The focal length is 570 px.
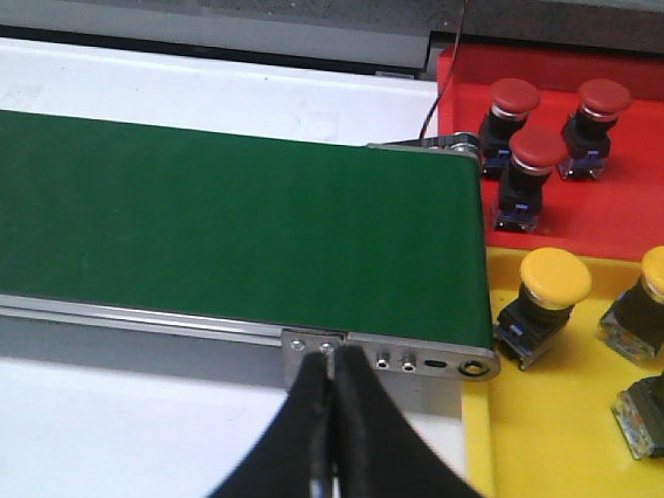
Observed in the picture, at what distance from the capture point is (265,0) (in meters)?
0.52

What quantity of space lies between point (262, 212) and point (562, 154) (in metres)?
0.20

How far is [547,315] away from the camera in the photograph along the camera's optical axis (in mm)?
327

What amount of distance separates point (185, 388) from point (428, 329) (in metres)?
0.15

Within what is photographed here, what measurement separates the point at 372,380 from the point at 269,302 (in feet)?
0.71

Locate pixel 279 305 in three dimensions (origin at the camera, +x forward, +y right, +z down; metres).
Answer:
(0.308, -0.028, 0.030)

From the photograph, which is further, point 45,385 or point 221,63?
point 221,63

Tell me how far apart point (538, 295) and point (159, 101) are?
1.271 ft

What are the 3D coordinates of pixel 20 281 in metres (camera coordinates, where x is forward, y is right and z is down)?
(0.313, -0.168, 0.017)

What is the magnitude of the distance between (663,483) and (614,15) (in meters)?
0.37

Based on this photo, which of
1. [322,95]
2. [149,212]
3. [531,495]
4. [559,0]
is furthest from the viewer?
[322,95]

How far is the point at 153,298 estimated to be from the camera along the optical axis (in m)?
0.31

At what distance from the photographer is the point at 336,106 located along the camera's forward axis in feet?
1.77

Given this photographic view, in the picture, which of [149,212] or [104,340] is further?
[104,340]

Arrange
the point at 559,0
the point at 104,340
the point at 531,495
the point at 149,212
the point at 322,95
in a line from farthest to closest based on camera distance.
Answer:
the point at 322,95, the point at 559,0, the point at 104,340, the point at 149,212, the point at 531,495

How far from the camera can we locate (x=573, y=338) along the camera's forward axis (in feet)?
1.25

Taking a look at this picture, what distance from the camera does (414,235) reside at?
1.122 feet

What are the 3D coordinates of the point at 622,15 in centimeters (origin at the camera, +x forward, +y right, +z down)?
(48.5, 24.4, -19.6)

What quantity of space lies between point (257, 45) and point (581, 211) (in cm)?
34.2

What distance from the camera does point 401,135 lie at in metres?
0.52

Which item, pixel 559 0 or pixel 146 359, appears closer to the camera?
pixel 146 359

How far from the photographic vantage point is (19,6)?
0.57m

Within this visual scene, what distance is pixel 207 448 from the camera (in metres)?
0.33
